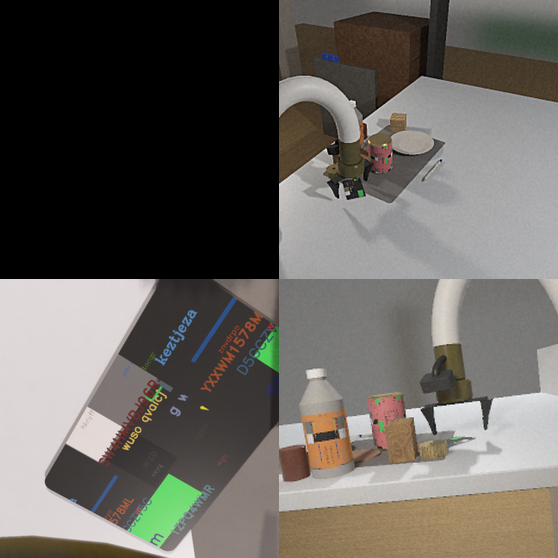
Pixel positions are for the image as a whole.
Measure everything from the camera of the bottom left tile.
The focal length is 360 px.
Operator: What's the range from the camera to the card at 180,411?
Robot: 114 mm
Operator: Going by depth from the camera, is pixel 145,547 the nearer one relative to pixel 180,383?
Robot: no
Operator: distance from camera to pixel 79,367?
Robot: 113 mm
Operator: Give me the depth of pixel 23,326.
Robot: 110 mm
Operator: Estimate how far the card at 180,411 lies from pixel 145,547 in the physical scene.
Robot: 56 mm
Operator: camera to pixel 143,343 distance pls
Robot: 108 mm
